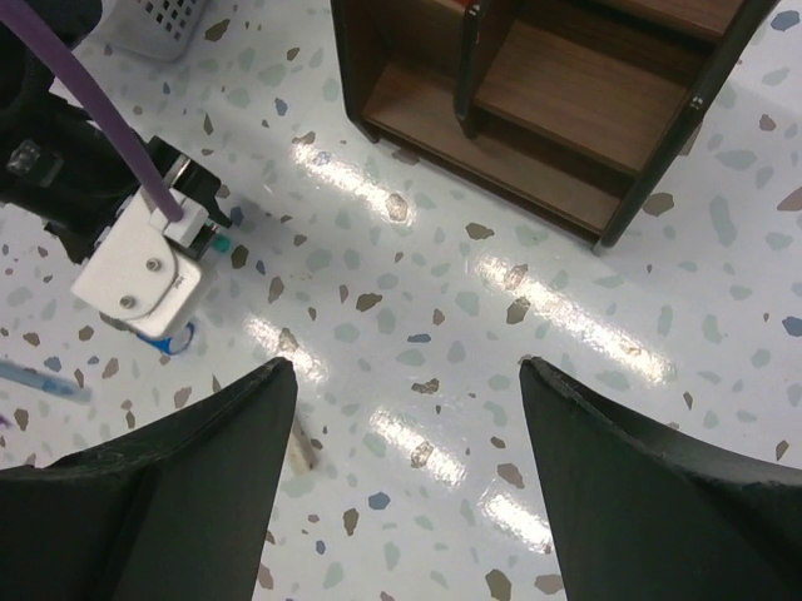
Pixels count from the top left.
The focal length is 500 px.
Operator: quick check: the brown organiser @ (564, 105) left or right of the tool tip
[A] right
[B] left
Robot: A
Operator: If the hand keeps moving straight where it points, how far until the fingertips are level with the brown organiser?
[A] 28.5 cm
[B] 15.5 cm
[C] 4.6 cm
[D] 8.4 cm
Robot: B
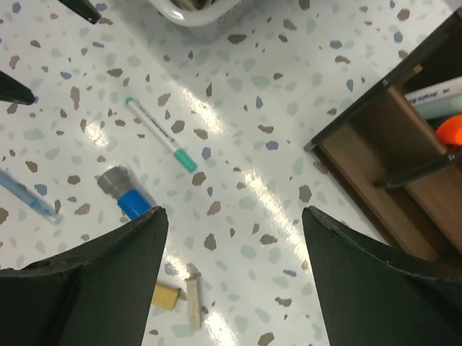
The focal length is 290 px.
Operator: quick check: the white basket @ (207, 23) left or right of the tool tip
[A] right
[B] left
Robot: B
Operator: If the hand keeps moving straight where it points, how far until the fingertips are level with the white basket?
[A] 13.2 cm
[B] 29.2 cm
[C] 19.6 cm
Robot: C
